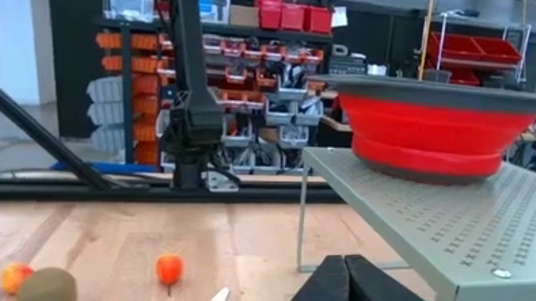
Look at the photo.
[request] Starting from the middle of the photo, should the arm slide left or right to avoid the red bowl at 434,129?
A: left
B: right
[reply] A
[request] Moving sideways, through which edge could the red bowl at 434,129 leave the frame only after the longer trip: right or left?
A: right
B: left
[reply] B
